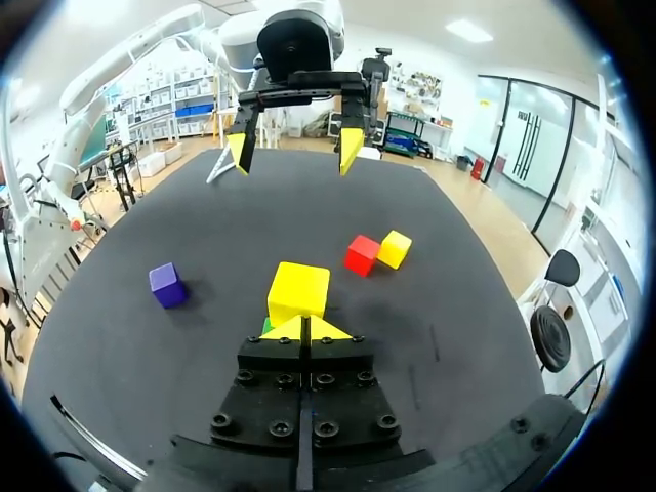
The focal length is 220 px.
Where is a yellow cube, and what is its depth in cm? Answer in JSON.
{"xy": [299, 287], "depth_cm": 11.5}
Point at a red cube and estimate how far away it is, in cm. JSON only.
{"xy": [363, 250], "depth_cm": 23.6}
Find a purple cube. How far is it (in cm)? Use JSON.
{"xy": [167, 286], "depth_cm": 16.8}
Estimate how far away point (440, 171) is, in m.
3.078
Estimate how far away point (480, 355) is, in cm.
15.6
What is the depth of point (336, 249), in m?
0.274
